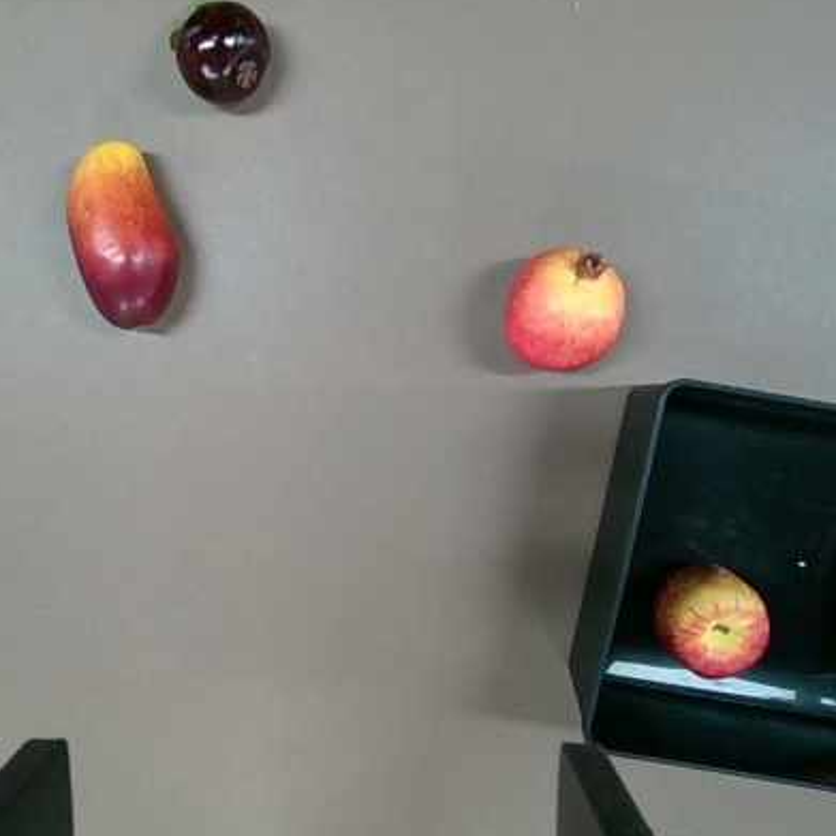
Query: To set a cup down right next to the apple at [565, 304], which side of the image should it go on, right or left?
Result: Right.
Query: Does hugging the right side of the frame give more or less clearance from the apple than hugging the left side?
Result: Less.
